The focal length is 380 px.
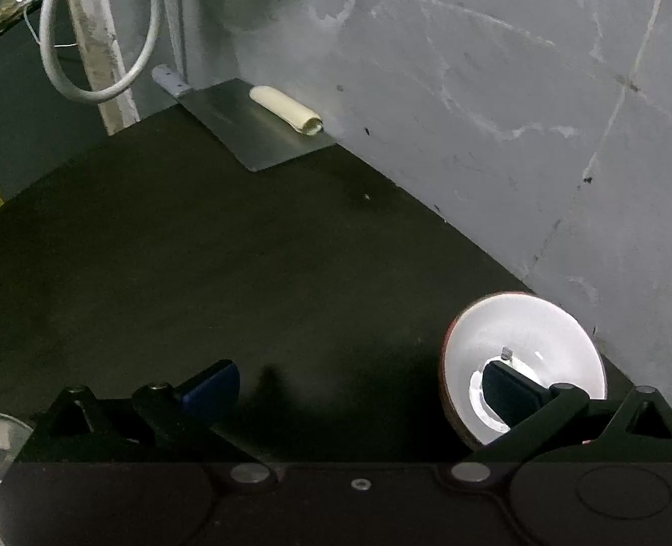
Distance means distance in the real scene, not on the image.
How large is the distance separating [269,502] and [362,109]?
0.890ft

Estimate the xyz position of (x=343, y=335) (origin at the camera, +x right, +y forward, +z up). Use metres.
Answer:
(0.004, 0.206, -0.035)

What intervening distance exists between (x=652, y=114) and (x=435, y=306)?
0.160m

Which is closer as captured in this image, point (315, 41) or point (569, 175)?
point (569, 175)

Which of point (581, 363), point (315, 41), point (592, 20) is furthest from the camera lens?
point (315, 41)

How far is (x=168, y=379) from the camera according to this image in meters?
0.189

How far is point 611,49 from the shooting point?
0.358ft

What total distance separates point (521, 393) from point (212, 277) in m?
0.187

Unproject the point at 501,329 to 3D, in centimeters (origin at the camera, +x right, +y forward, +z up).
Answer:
(8.4, 17.8, -2.9)

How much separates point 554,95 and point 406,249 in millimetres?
134

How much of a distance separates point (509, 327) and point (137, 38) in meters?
0.643

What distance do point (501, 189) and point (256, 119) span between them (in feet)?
0.767

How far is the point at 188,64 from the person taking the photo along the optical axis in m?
0.496

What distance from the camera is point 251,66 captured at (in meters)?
0.357

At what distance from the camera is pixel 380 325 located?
0.690ft

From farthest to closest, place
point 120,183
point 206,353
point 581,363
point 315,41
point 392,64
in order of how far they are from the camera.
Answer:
point 120,183, point 315,41, point 392,64, point 206,353, point 581,363

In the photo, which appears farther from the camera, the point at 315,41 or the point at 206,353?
the point at 315,41

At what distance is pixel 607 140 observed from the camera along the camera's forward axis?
13.7 cm

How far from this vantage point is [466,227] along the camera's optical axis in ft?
0.824

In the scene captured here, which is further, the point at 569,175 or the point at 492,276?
the point at 492,276

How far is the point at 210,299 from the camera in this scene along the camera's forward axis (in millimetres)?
220

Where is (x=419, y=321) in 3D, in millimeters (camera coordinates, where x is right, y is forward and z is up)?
(48, 211, -28)

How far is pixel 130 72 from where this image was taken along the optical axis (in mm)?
436
